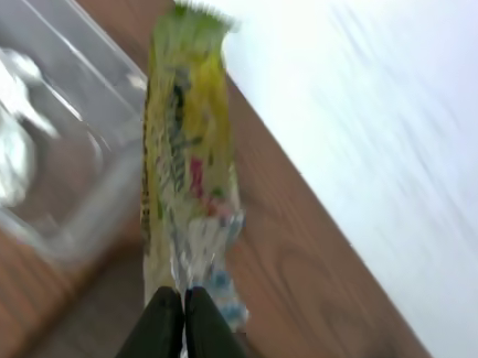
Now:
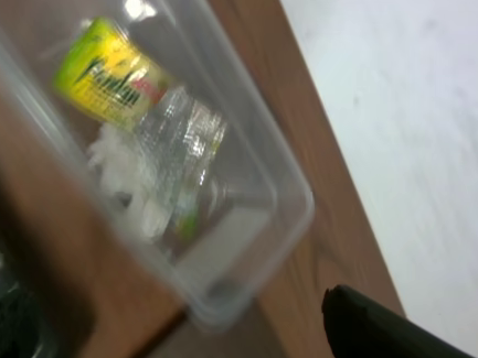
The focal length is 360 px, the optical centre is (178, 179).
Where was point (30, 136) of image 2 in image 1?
out of view
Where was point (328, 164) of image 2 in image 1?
[240, 121]
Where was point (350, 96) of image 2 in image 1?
[241, 43]
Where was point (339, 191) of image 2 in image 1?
[259, 147]
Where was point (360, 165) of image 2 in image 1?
[273, 116]
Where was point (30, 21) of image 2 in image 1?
out of view
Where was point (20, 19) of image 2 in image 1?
out of view
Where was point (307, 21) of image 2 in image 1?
out of view
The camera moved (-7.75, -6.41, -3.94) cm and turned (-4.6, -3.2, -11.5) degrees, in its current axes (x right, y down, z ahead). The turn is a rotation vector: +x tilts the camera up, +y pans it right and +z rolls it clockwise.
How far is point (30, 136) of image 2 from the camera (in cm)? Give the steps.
In image 1: out of view, so can't triangulate
Depth by eye ~ 27.6 cm
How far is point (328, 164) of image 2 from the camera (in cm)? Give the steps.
In image 1: (240, 121)
Lens distortion: small
Without the rotation = (240, 121) rotated by (4.6, 3.2, 11.5) degrees = (276, 106)
Parallax in y = 106 - 164 = -58 px
Pixels from centre = 106 - 179 = -73 px
Depth = (focal length * move down - pixels from centre * move ahead) / parallax = (360 * (-6.41) - (-73) * (-3.94)) / (-58) = (-2307.6 - 287.62) / (-58) = -2595.22 / (-58) = 44.7 cm
